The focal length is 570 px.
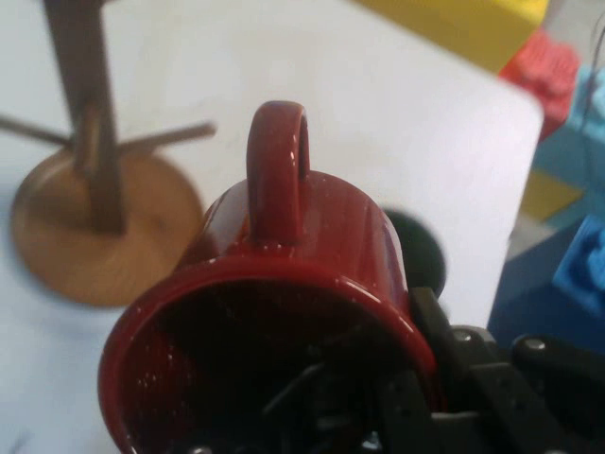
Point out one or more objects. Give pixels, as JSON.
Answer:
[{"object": "mug tree", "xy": [90, 180]}, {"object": "red mug", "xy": [283, 311]}]

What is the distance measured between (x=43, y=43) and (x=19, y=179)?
138mm

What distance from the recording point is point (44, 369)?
0.42 meters

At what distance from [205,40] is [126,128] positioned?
127 millimetres

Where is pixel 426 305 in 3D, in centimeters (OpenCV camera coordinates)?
(3.4, 2.2, 15.7)

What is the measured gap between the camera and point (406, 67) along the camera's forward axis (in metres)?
0.61

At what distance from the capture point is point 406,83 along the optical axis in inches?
23.87

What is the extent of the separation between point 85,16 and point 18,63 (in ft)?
0.89

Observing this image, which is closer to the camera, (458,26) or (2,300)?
(2,300)

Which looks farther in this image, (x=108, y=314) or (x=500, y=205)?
(x=500, y=205)

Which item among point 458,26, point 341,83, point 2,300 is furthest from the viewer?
point 458,26

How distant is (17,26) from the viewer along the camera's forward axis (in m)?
0.52

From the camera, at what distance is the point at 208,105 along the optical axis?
1.765 ft

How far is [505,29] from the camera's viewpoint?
2.500ft

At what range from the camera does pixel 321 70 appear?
58.6 cm

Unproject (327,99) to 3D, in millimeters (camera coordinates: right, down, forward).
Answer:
(24, -127, 574)

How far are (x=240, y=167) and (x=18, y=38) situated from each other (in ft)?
0.75

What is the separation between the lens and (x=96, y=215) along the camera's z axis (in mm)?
457
